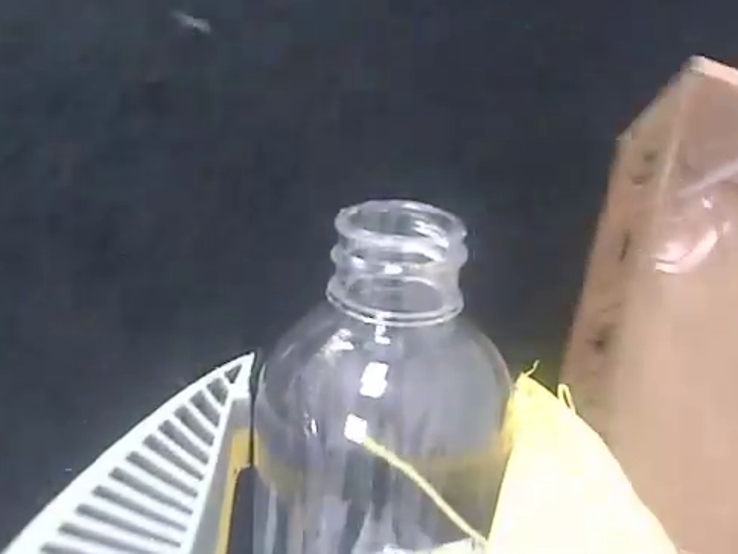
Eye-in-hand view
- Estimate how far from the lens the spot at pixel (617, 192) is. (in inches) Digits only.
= 10.1
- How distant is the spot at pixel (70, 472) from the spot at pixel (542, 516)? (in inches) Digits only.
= 7.1
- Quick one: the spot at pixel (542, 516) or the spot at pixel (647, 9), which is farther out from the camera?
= spot at pixel (647, 9)
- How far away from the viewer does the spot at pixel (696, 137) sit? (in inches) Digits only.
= 9.8
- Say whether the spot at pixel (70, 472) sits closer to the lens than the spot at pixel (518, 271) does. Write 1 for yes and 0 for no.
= 1
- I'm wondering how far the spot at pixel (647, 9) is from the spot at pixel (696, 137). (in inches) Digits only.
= 3.2
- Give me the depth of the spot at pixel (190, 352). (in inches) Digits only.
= 9.3
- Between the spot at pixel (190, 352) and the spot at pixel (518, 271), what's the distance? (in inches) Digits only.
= 4.8
